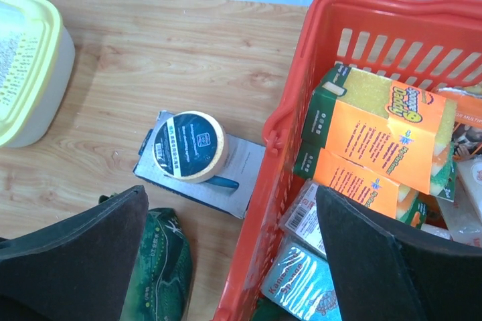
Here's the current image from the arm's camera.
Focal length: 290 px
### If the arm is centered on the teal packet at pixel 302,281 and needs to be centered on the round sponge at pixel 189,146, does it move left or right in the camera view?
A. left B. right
A. left

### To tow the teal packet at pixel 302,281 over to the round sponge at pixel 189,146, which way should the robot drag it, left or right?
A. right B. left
B. left

